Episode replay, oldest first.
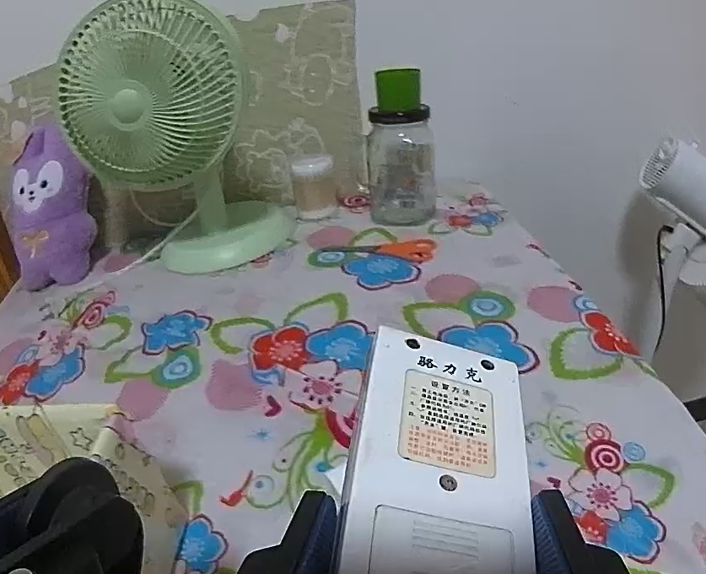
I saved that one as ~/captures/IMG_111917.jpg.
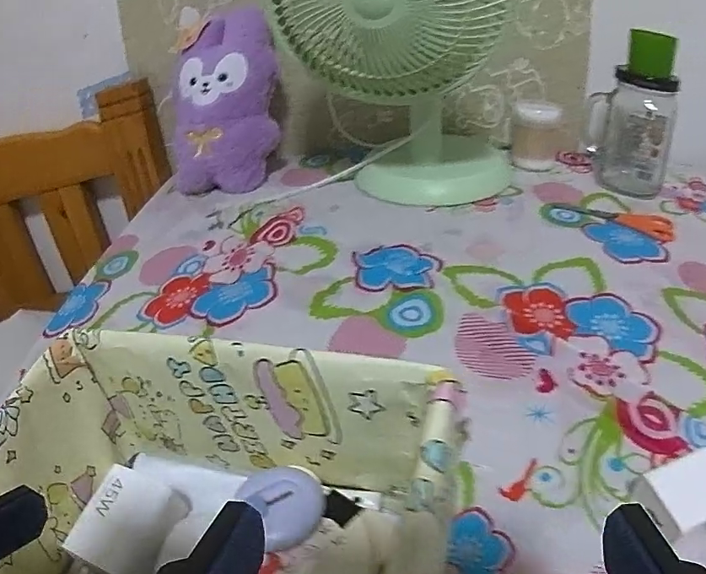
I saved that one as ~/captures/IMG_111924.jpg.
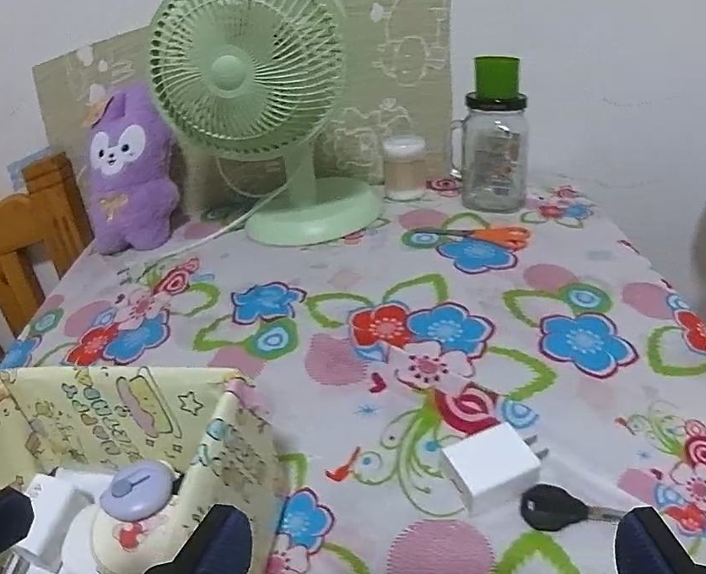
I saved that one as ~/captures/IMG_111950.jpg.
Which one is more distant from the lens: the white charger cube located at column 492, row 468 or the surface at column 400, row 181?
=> the surface at column 400, row 181
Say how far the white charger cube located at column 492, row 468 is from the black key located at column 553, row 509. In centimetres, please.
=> 4.4 centimetres
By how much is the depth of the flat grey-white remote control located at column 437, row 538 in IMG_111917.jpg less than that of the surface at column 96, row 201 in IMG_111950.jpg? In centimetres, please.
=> 53.0 centimetres
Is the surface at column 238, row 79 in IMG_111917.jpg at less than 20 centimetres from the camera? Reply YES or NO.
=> NO
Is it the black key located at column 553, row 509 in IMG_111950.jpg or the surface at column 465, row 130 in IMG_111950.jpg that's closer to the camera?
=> the black key located at column 553, row 509 in IMG_111950.jpg
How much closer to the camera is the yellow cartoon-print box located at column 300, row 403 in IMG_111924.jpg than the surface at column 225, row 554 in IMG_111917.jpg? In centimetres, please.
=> 5.7 centimetres
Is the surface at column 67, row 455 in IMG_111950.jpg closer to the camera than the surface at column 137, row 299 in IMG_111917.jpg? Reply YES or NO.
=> YES
